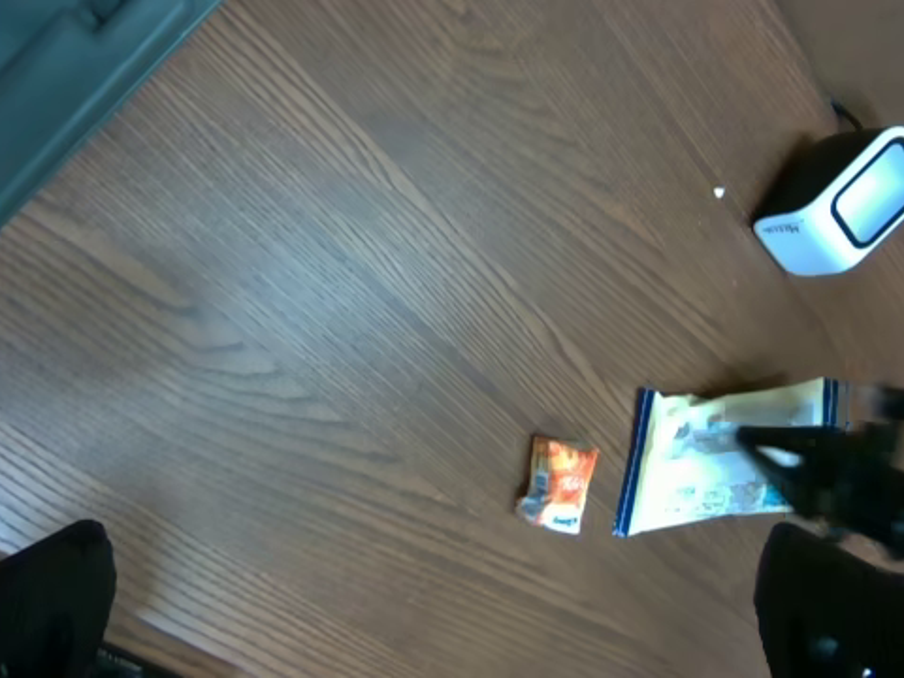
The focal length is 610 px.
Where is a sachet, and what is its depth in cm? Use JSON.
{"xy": [562, 483], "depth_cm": 49.0}
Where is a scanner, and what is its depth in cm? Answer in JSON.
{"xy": [850, 198], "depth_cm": 53.1}
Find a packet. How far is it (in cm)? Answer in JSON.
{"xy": [707, 483], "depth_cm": 58.3}
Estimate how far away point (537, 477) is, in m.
0.492
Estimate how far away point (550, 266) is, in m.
0.493
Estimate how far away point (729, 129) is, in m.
0.554
